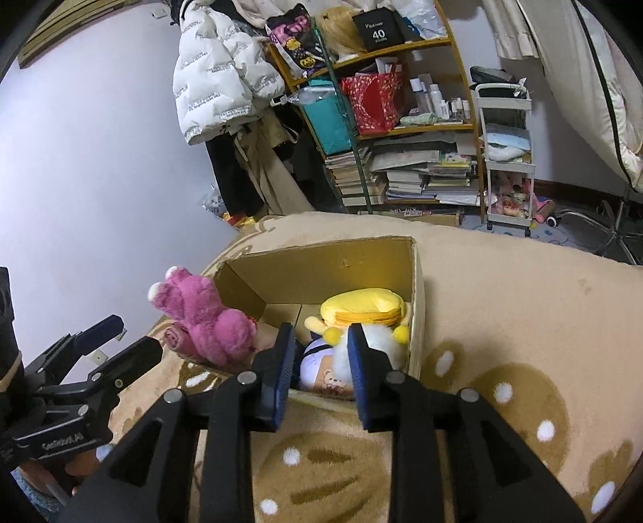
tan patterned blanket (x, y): 523,322
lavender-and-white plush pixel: 322,370
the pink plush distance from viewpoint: 8.3 inches
